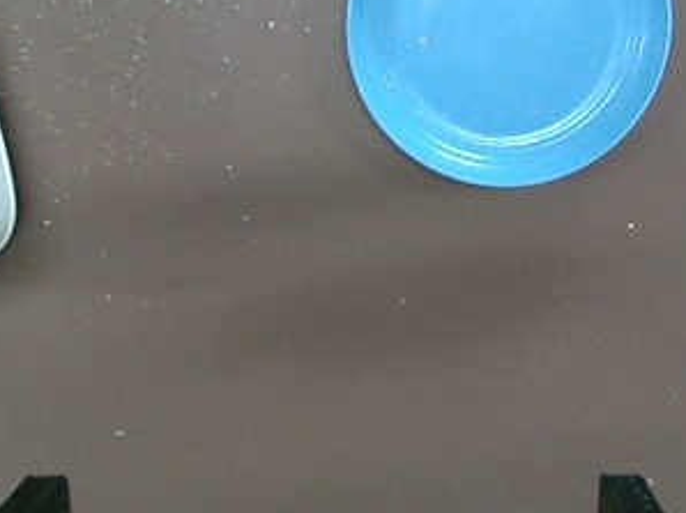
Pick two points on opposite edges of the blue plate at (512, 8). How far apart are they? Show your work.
Real size ≈ 19.6 cm
Edges: (348, 23), (671, 23)
Size in the image = 671 − 348 = 323 px
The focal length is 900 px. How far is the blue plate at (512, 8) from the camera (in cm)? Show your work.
Distance = focal length × real size ÷ size in the image = 900 × 19.6 ÷ 323 = 54.6 cm
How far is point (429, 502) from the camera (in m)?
0.635
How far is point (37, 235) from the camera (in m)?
0.588
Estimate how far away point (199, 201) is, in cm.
58.5
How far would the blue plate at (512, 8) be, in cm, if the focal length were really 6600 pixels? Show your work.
Distance = focal length × real size ÷ size in the image = 6600 × 19.6 ÷ 323 = 400.5 cm
